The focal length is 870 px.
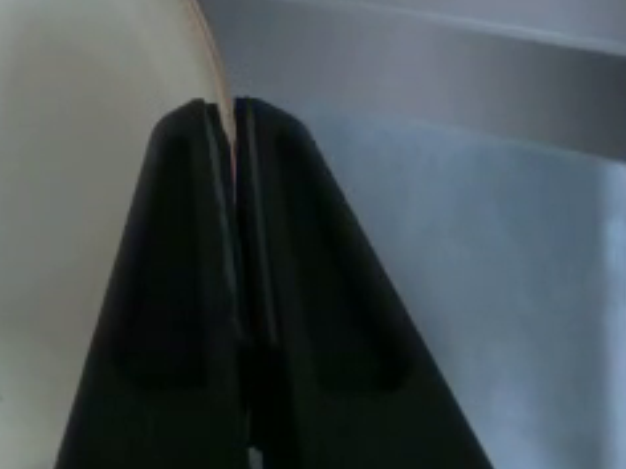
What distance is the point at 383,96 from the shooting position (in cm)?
80.9

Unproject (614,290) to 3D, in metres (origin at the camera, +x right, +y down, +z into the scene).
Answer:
(0.284, 0.051, 0.902)

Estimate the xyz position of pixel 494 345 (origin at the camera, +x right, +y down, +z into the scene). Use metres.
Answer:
(0.174, 0.108, 0.911)

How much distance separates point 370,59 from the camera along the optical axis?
0.81m

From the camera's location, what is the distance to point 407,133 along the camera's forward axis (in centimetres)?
93.3

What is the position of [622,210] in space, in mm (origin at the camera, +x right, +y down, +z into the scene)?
(295, -26, 904)

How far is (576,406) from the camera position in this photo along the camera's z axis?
89.8 centimetres

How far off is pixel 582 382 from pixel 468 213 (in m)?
0.19

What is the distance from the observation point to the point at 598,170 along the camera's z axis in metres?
0.91

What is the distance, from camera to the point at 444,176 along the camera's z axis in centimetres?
92.8

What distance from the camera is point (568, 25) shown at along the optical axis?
1.660 feet

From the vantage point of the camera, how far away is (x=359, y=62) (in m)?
0.81

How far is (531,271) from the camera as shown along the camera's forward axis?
2.993 ft
